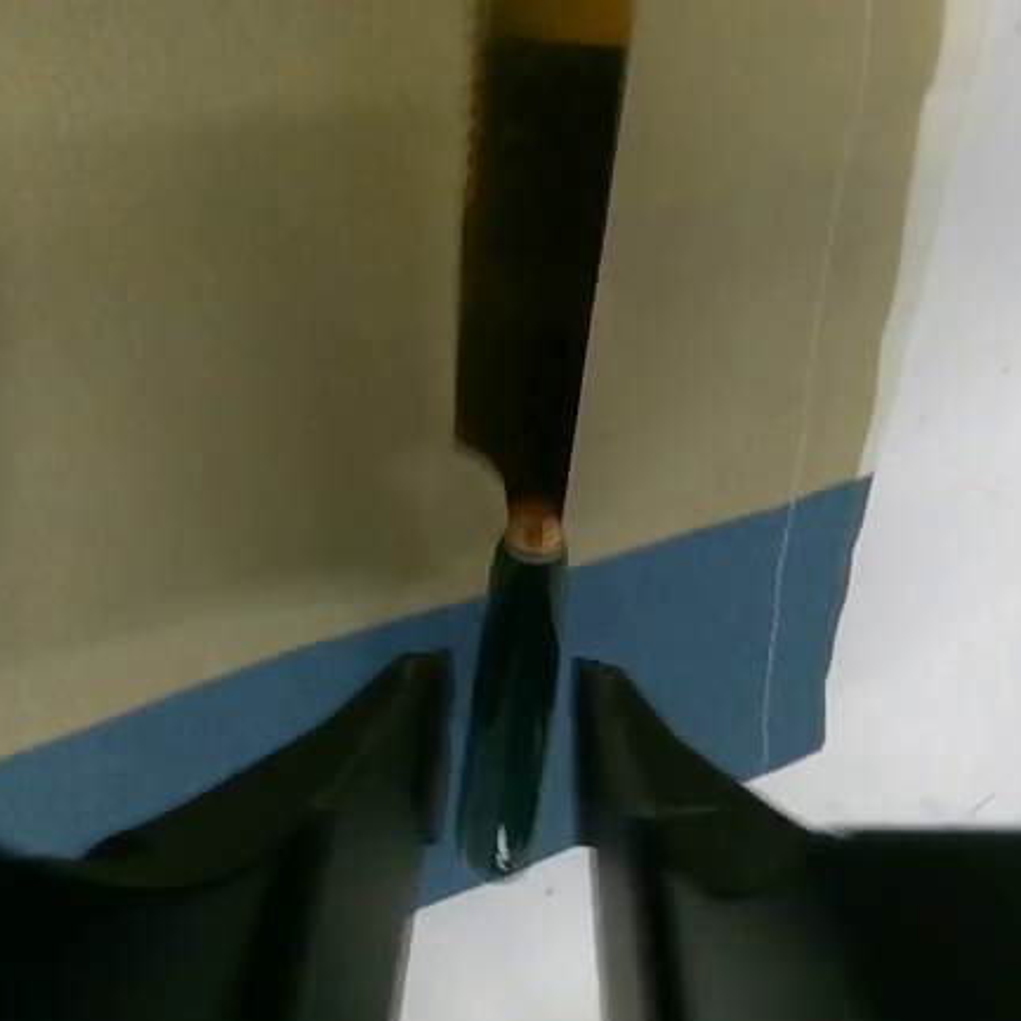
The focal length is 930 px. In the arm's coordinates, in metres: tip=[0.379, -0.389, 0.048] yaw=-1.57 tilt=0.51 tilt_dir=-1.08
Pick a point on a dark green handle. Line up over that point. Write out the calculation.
Dark green handle: pixel (508, 708)
Going straight down, the gripper lands at: (479, 639)
Gap right in the picture ≈ 0.003 m
Gap up in the picture ≈ -0.014 m
Picture right, in the arm's axes = (cos(yaw), sin(yaw)) = (cos(-1.57), sin(-1.57)) = (0.001, -1.000)
Picture up, in the arm's axes = (-sin(yaw), cos(yaw)) = (1.000, 0.001)
Move = gap right × picture right + gap up × picture up = 0.003 × (0.001, -1.000) + (-0.014) × (1.000, 0.001) = (-0.014, -0.003) m
Target = tip + move = (0.379, -0.389) + (-0.014, -0.003) = (0.365, -0.392) m
Distance to move = √((-0.014)² + (-0.003)²) = 0.014 m
Already lined up (within 0.02 m)? 0.014 < 0.02, so yes
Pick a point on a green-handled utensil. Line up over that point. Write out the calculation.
Green-handled utensil: pixel (550, 57)
Going straight down, the gripper lands at: (479, 639)
Gap right in the picture ≈ 0.017 m
Gap up in the picture ≈ 0.085 m
Picture right, in the arm's axes = (cos(yaw), sin(yaw)) = (cos(-1.57), sin(-1.57)) = (0.001, -1.000)
Picture up, in the arm's axes = (-sin(yaw), cos(yaw)) = (1.000, 0.001)
Move = gap right × picture right + gap up × picture up = 0.017 × (0.001, -1.000) + 0.085 × (1.000, 0.001) = (0.085, -0.017) m
Target = tip + move = (0.379, -0.389) + (0.085, -0.017) = (0.464, -0.406) m
Distance to move = √(0.085² + (-0.017)²) = 0.087 m
Already lined up (within 0.02 m)? 0.087 ≥ 0.02, so no
